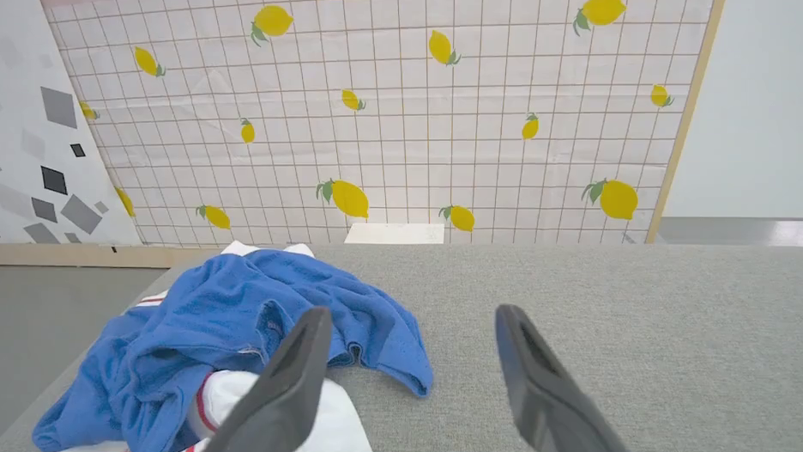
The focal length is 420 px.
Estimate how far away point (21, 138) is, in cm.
94.9
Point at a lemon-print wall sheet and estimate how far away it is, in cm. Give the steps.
Position in the image: (468, 113)
Endpoints: (88, 121), (680, 121)
Size in the image = 680 - 88 = 592 px
True size ~ 123.6 cm
Depth = focal length * true size / size in the image = 420 * 123.6 / 592 = 87.7 cm
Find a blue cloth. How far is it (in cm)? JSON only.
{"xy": [236, 303], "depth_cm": 30.9}
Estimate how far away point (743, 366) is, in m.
0.27
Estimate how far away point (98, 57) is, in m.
0.83
